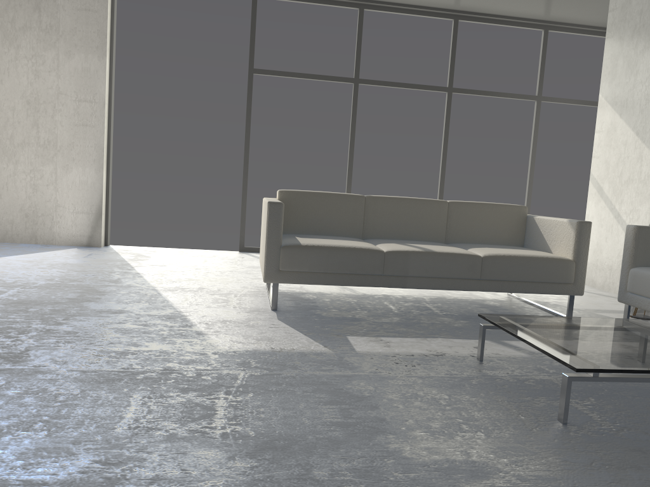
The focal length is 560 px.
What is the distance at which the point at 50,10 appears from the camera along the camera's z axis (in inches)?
193

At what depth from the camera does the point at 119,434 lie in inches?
58.5

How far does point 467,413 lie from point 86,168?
4.37 metres

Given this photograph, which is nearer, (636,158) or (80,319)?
(80,319)

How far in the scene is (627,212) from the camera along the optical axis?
14.3ft

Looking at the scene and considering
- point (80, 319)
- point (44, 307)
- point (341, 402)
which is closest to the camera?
point (341, 402)

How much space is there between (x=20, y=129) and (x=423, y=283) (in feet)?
12.8

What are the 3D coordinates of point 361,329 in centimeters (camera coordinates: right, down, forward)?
(18, 42, 278)

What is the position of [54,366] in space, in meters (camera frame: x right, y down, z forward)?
(-0.95, 0.43, 1.97)

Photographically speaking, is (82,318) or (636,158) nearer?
(82,318)

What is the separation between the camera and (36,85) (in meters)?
4.95

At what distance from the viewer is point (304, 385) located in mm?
1946

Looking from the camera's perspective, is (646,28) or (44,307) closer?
(44,307)

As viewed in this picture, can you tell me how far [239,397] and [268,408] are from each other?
0.42ft

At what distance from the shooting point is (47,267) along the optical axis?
3.92 m

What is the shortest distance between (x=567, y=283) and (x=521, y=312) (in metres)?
0.34

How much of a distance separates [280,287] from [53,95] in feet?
9.57

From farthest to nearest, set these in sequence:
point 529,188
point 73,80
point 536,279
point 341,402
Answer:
point 529,188, point 73,80, point 536,279, point 341,402

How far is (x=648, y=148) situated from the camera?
13.7ft

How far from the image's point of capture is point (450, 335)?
2771mm

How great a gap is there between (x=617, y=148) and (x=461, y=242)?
1776 mm

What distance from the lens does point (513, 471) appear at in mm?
1427

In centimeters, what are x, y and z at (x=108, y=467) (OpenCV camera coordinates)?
(-51, 52, 131)
